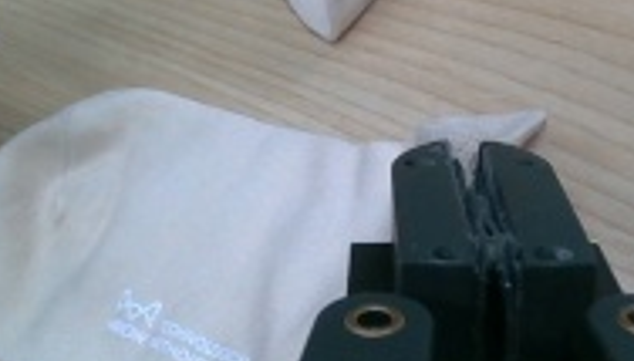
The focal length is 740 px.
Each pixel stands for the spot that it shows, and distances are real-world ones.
<question>How far are point (261, 75) and point (133, 187) from each other?</question>
<answer>0.048 meters</answer>
<question>How distant is point (15, 42) from point (318, 35)?</question>
<answer>About 0.118 meters, straight-line.</answer>
<question>What's the depth of point (585, 308) in this frame?</question>
<answer>Around 0.075 meters.</answer>
<question>Depth of point (318, 35) from the viewer?</question>
<answer>Maybe 0.222 meters.</answer>
